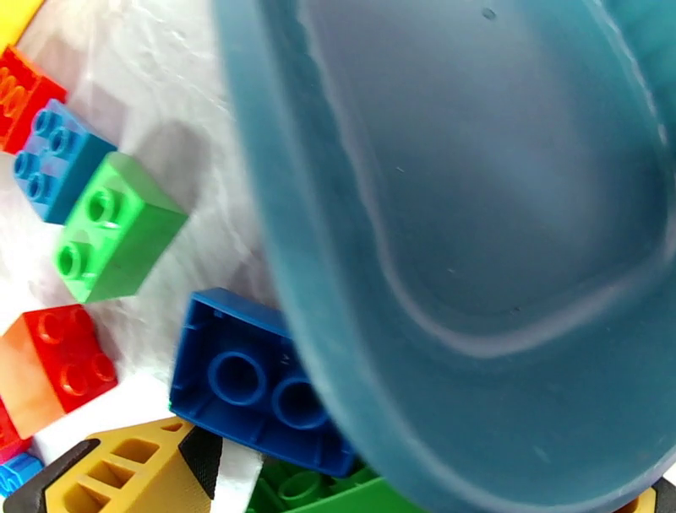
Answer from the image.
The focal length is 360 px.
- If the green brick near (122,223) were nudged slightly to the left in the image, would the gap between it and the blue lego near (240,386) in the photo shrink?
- No.
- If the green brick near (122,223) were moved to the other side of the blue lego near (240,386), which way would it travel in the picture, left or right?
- Right.
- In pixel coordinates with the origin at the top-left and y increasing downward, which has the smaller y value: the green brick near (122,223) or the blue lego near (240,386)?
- The green brick.
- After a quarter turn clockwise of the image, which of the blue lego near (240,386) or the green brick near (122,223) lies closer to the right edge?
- The green brick.
